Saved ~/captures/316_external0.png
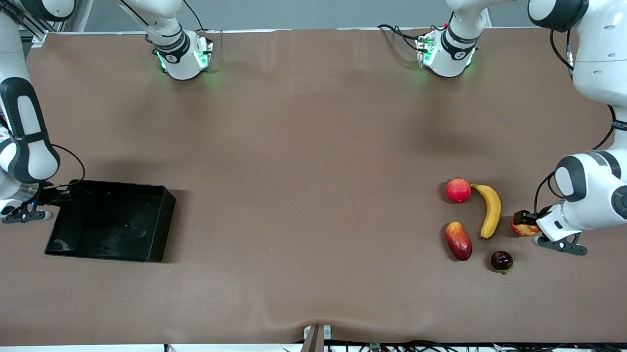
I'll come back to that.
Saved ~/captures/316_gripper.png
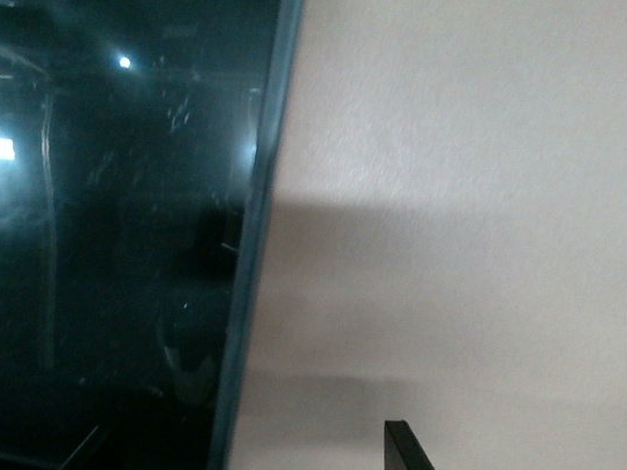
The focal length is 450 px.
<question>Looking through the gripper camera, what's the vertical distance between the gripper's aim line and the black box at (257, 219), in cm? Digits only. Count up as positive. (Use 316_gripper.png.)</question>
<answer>7.7</answer>
